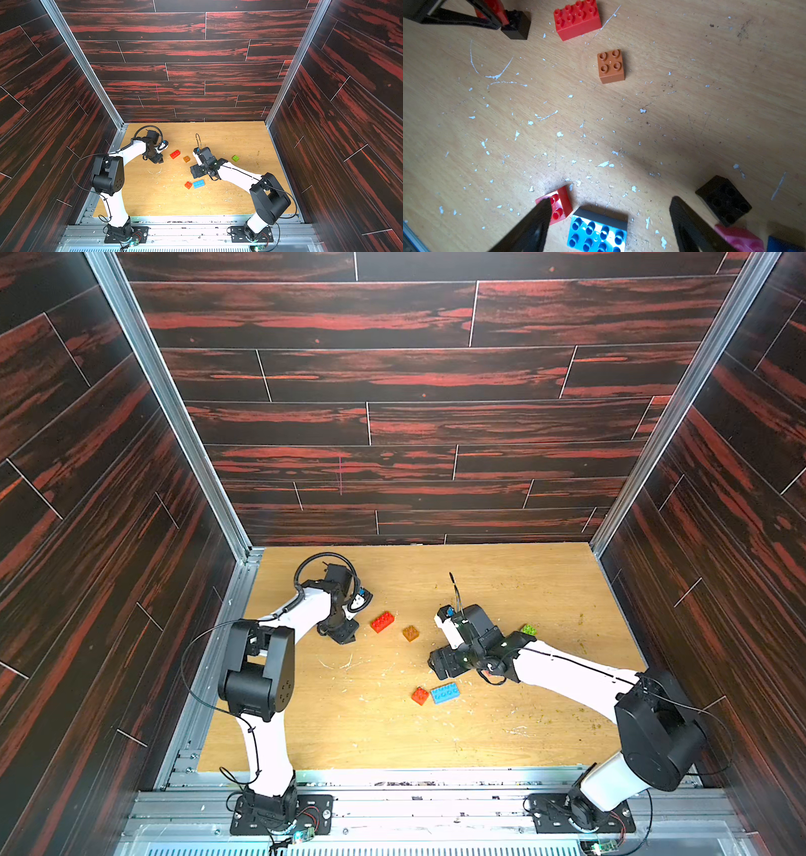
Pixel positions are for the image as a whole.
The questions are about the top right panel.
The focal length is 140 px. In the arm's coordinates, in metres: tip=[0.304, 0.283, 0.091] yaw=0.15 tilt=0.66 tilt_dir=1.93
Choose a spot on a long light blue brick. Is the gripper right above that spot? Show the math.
Long light blue brick: at (597, 233)
Where the gripper would land: (618, 181)
Gap right in the image: about -0.021 m
Gap up in the image: about -0.048 m
Image right, in the arm's axes = (cos(yaw), sin(yaw)) = (cos(0.15), sin(0.15)) = (0.989, 0.149)
Image up, in the arm's axes = (-sin(yaw), cos(yaw)) = (-0.149, 0.989)
Move = gap right * image right + gap up * image up = -0.021 * (0.989, 0.149) + (-0.048) * (-0.149, 0.989) = (-0.014, -0.051) m
Target = tip + move = (0.304, 0.283) + (-0.014, -0.051) = (0.290, 0.232) m
Distance to move = sqrt((-0.014)^2 + (-0.051)^2) = 0.053 m
Lined up (within 0.02 m)? 0.053 >= 0.02, so no
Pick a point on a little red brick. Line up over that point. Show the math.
Little red brick: at (560, 204)
Where the gripper would land: (618, 181)
Gap right in the image: about -0.066 m
Gap up in the image: about -0.024 m
Image right, in the arm's axes = (cos(yaw), sin(yaw)) = (cos(0.15), sin(0.15)) = (0.989, 0.149)
Image up, in the arm's axes = (-sin(yaw), cos(yaw)) = (-0.149, 0.989)
Move = gap right * image right + gap up * image up = -0.066 * (0.989, 0.149) + (-0.024) * (-0.149, 0.989) = (-0.062, -0.034) m
Target = tip + move = (0.304, 0.283) + (-0.062, -0.034) = (0.242, 0.249) m
Distance to move = sqrt((-0.062)^2 + (-0.034)^2) = 0.071 m
Lined up before the move (within 0.02 m)? 0.071 >= 0.02, so no
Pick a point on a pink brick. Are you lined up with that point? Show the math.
Pink brick: at (739, 240)
Where the gripper would land: (618, 181)
Gap right in the image: about 0.116 m
Gap up in the image: about -0.043 m
Image right, in the arm's axes = (cos(yaw), sin(yaw)) = (cos(0.15), sin(0.15)) = (0.989, 0.149)
Image up, in the arm's axes = (-sin(yaw), cos(yaw)) = (-0.149, 0.989)
Move = gap right * image right + gap up * image up = 0.116 * (0.989, 0.149) + (-0.043) * (-0.149, 0.989) = (0.121, -0.025) m
Target = tip + move = (0.304, 0.283) + (0.121, -0.025) = (0.425, 0.258) m
Distance to move = sqrt(0.121^2 + (-0.025)^2) = 0.124 m
Lined up (within 0.02 m)? 0.124 >= 0.02, so no
